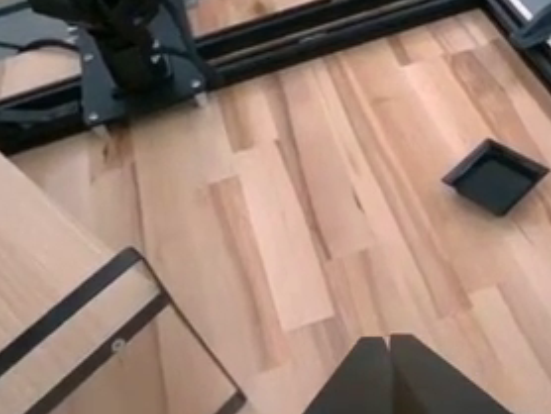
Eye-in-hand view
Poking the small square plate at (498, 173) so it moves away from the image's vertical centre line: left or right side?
Left.
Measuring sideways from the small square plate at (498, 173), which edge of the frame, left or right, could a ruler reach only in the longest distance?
Left.
